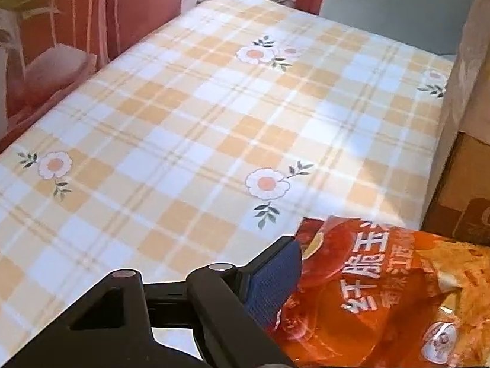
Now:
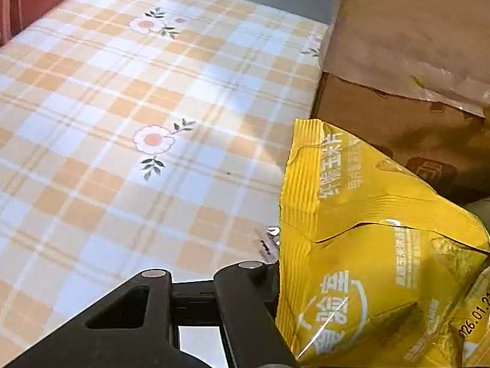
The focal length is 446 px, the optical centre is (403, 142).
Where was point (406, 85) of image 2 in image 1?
out of view
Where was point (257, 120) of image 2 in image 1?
[376, 165]
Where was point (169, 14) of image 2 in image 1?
[278, 44]
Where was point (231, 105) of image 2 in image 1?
[349, 148]
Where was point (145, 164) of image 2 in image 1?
[259, 210]
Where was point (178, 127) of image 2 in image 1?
[293, 170]
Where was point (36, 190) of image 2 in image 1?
[140, 233]
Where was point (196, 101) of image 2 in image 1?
[312, 142]
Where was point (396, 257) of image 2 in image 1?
out of view
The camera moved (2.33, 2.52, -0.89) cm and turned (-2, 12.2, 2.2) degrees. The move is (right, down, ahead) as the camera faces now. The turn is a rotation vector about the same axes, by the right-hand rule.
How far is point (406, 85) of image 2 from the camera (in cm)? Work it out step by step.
Same point in image 1: out of view, so can't triangulate
Depth ≈ 24.5 cm
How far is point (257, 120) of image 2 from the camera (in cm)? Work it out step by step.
Same point in image 1: (376, 165)
Lens distortion: too large to triangulate
Depth ≈ 33.1 cm
